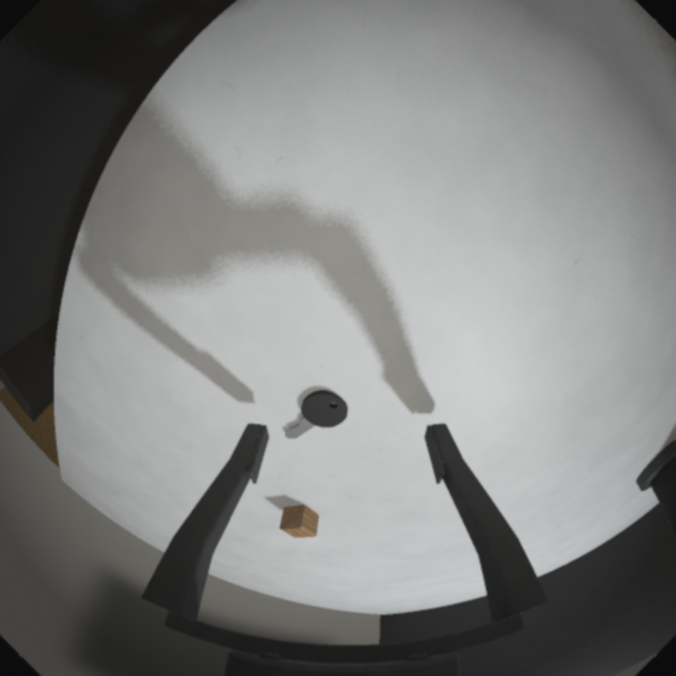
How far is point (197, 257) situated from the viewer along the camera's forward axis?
0.103 metres

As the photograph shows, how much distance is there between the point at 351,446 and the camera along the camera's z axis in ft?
0.491

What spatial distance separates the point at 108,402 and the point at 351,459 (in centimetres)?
18.5

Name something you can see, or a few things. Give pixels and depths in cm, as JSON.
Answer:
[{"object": "cube", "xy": [299, 522], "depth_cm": 17.6}, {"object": "key", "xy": [319, 413], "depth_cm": 13.4}]

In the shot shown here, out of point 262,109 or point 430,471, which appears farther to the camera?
point 430,471

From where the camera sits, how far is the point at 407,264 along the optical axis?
9.9cm

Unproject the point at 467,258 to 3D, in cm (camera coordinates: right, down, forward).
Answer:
(4.9, -3.0, 9.6)

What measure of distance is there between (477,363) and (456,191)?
7.6 centimetres

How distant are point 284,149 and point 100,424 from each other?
0.257 m

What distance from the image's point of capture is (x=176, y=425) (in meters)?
0.158

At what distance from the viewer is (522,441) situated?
0.143m

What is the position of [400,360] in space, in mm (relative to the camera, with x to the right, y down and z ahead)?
(27, 10, 120)

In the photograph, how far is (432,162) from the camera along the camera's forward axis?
0.080 meters

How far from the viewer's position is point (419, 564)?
273 millimetres

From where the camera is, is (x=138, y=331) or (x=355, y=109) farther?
(x=138, y=331)

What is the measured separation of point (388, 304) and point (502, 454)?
0.132m

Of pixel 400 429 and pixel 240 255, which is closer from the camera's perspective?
pixel 240 255

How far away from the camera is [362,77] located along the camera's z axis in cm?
6.6
